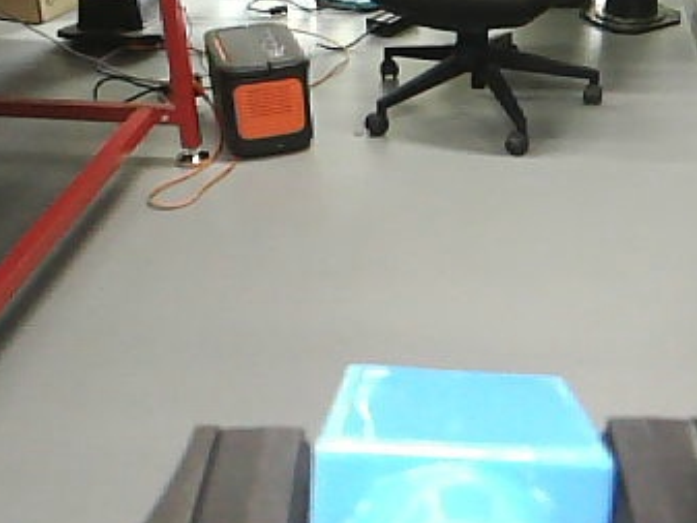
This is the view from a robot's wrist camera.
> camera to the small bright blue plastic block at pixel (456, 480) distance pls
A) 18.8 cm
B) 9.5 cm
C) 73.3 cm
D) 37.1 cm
B)
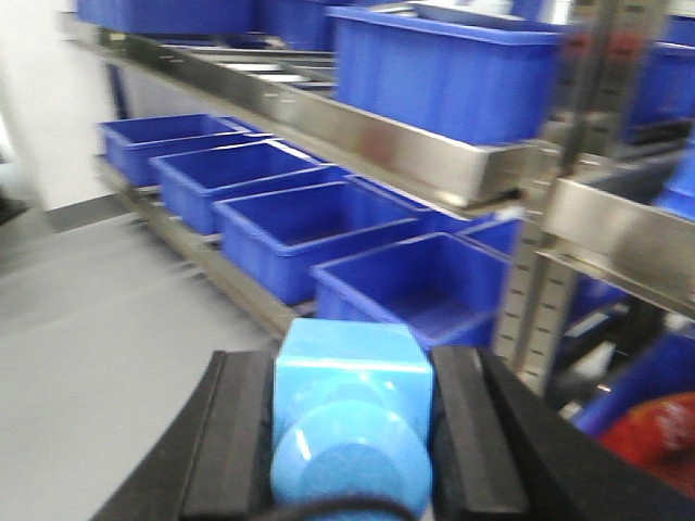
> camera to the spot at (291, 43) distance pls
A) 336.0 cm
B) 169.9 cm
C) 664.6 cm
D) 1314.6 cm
B)
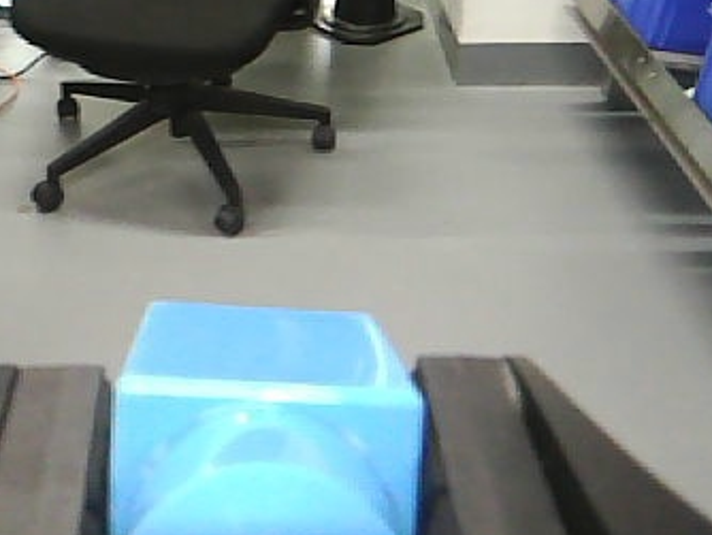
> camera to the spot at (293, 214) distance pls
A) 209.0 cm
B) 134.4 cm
A)
